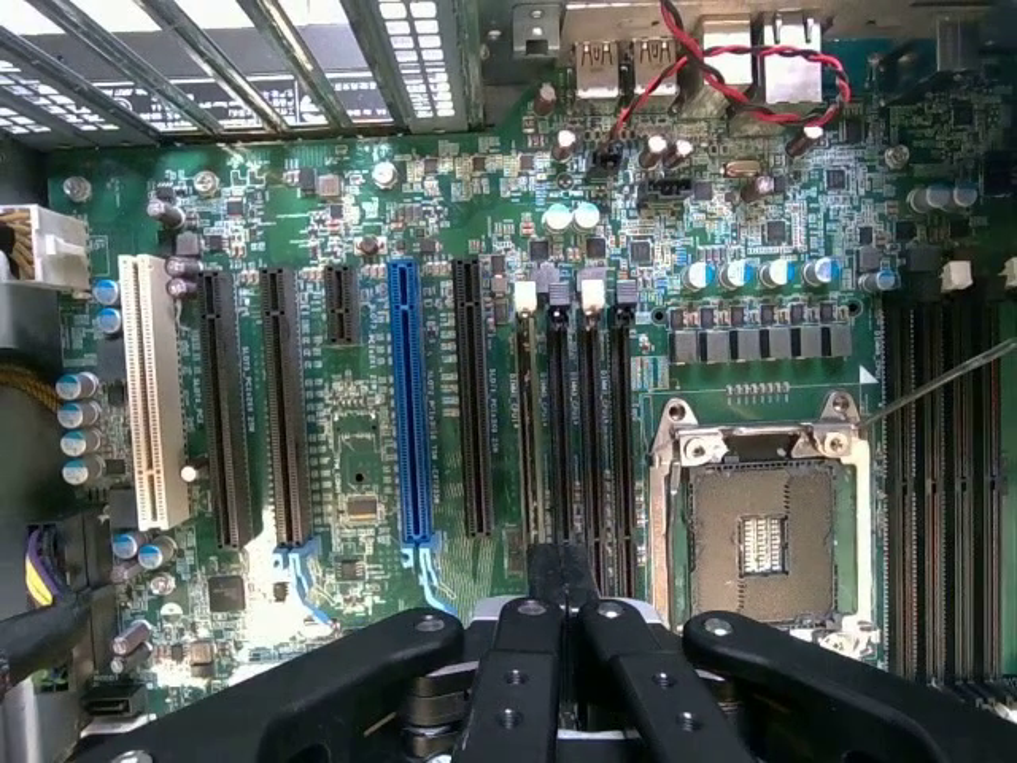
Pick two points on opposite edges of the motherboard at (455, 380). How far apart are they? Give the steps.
Actual size ≈ 29.4 cm
Edges: (90, 396), (962, 358)
Size in pixels = sqrt((962 - 90)^2 + (396 - 358)^2) = 873 px
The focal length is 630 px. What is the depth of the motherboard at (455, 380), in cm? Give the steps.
Distance from the camera = focal length * actual size / size in pixels = 630 * 29.4 / 873 = 21.2 cm
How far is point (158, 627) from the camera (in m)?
0.212
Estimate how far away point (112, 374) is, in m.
0.204
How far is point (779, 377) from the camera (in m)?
0.212
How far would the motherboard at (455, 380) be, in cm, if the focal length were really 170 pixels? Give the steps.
Distance from the camera = focal length * actual size / size in pixels = 170 * 29.4 / 873 = 5.7 cm
